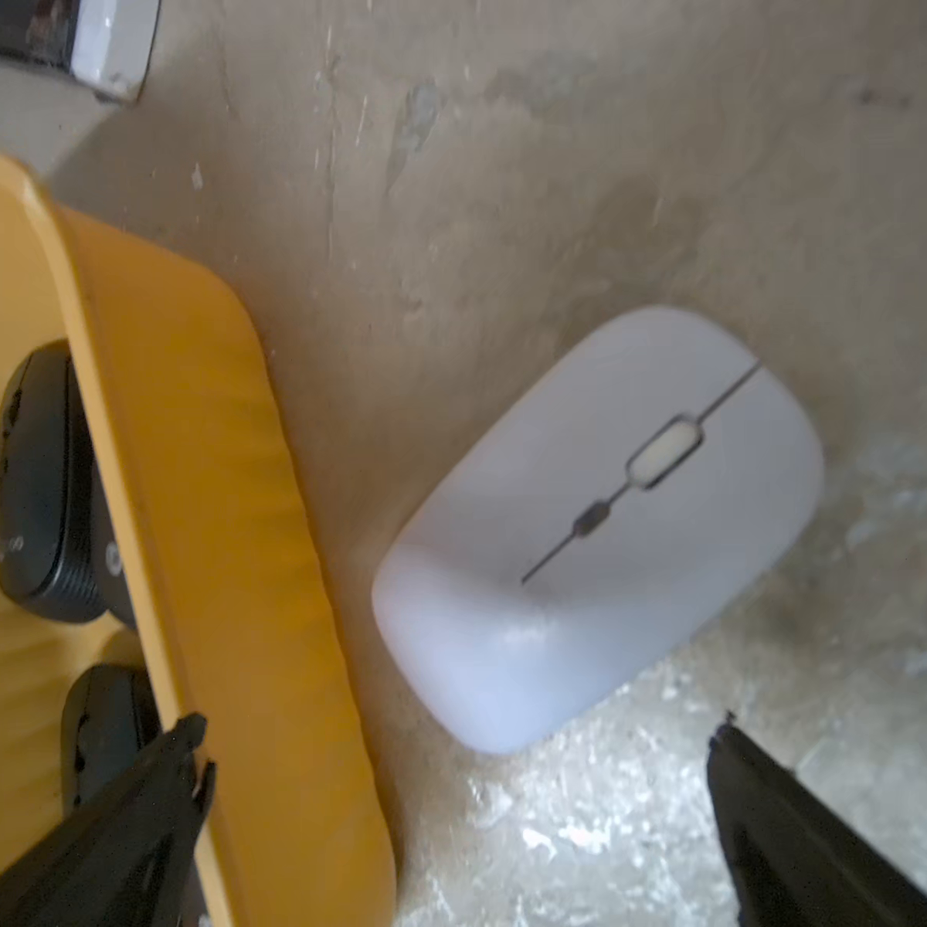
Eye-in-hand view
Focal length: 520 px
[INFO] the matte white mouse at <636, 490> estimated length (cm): 10.5
